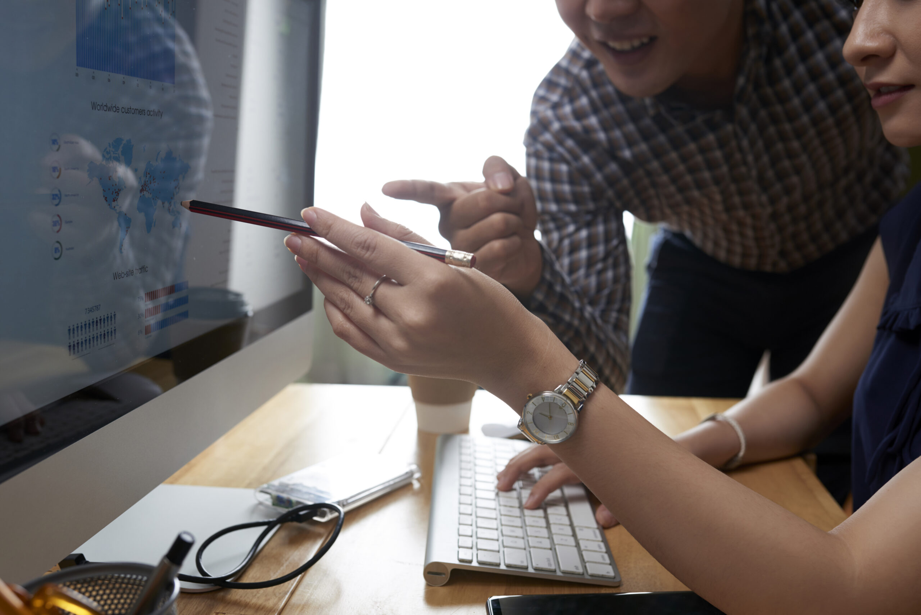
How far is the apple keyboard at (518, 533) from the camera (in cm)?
74.0
